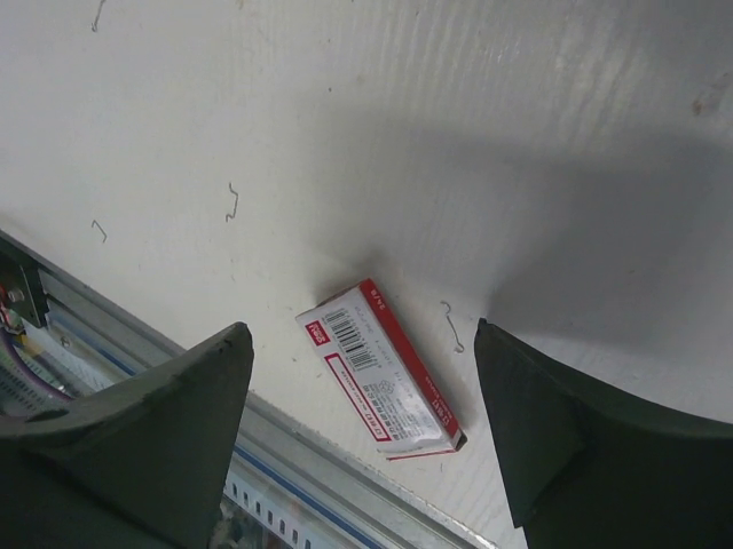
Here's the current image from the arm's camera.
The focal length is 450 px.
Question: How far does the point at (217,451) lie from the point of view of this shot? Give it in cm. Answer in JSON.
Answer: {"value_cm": 11.4}

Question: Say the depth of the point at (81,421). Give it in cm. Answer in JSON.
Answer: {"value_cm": 6.6}

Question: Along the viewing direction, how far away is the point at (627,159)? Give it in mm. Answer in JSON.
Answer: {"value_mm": 112}

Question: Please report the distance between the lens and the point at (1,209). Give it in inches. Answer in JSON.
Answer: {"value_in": 13.2}

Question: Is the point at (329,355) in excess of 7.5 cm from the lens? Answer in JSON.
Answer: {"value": true}

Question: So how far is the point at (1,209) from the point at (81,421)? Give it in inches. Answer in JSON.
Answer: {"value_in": 14.4}

